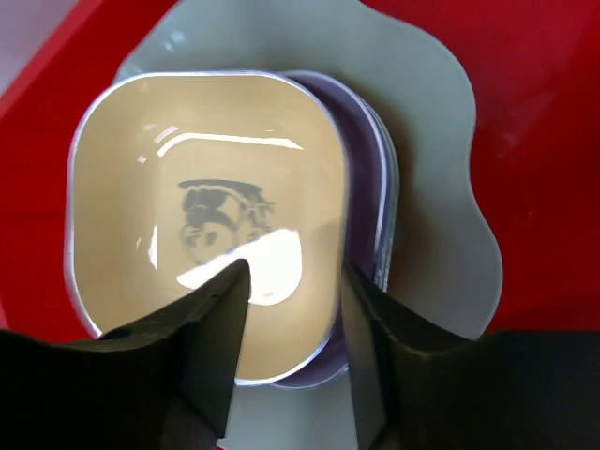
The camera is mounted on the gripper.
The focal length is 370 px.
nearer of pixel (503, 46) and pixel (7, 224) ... pixel (503, 46)
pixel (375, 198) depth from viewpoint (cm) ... 14.2
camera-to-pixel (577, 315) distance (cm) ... 16.2
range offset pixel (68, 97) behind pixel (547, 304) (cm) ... 7.7
